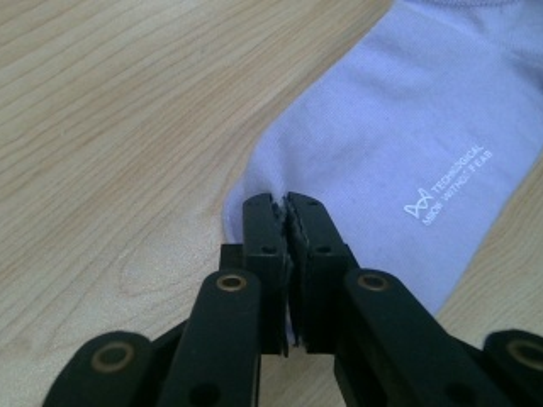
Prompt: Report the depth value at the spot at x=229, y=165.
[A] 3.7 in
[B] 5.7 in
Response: B

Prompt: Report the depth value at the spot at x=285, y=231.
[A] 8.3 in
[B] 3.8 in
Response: B

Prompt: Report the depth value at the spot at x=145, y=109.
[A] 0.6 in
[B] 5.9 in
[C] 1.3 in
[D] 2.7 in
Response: B

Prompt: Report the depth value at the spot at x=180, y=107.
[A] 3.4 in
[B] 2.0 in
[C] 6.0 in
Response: C

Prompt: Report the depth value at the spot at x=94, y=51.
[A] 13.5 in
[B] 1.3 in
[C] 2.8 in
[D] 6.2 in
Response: D

